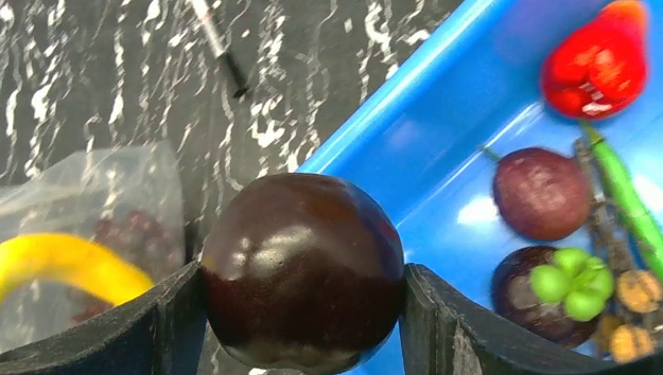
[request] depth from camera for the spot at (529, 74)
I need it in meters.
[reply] Close to 0.299 m.
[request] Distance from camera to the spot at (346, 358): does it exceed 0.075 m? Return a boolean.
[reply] true
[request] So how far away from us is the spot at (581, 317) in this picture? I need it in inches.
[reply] Estimated at 9.7 in.
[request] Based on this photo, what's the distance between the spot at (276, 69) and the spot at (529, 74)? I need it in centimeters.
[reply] I'd say 21.4 cm.
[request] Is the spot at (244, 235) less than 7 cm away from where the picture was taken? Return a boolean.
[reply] false
